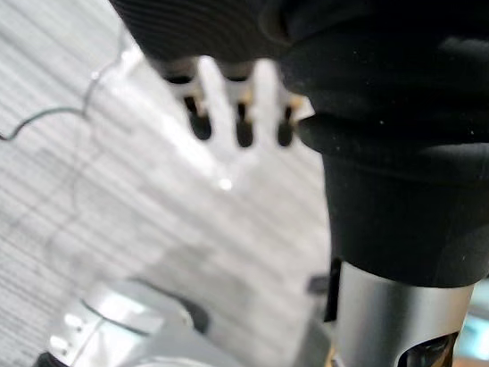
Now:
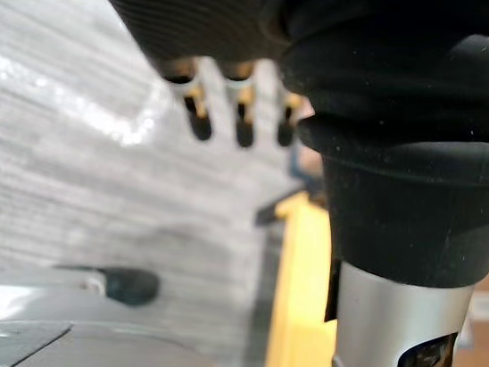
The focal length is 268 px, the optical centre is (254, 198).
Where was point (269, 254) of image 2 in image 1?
[313, 324]
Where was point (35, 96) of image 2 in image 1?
[161, 133]
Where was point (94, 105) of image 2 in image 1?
[200, 149]
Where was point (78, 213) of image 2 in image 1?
[163, 236]
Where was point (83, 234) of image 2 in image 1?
[161, 255]
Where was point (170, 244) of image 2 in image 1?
[227, 286]
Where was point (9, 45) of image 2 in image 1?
[154, 91]
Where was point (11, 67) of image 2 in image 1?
[151, 107]
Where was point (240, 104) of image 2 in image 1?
on the gripper
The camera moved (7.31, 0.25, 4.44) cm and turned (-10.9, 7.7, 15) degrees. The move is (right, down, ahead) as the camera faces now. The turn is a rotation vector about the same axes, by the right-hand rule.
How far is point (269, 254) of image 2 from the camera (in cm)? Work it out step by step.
In image 1: (313, 324)
Lens distortion: small
Without the rotation = (313, 324) rotated by (10.9, -7.7, -15) degrees = (295, 251)
Disparity in x = 295 - 269 = 26 px
Pixels from centre = 295 - 254 = 41 px
Depth = (focal length * move right - pixels from centre * move ahead) / disparity = (268 * 7.31 - 41 * 4.44) / 26 = (1959.08 - 182.04) / 26 = 1777.04 / 26 = 68.3 cm
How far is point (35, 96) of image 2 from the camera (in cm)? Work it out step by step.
In image 1: (161, 133)
Lens distortion: small
Without the rotation = (161, 133) rotated by (10.9, -7.7, -15) degrees = (88, 106)
Disparity in x = 88 - 35 = 53 px
Pixels from centre = 88 - 254 = -166 px
Depth = (focal length * move right - pixels from centre * move ahead) / disparity = (268 * 7.31 - (-166) * 4.44) / 53 = (1959.08 - (-737.04)) / 53 = 2696.12 / 53 = 50.9 cm
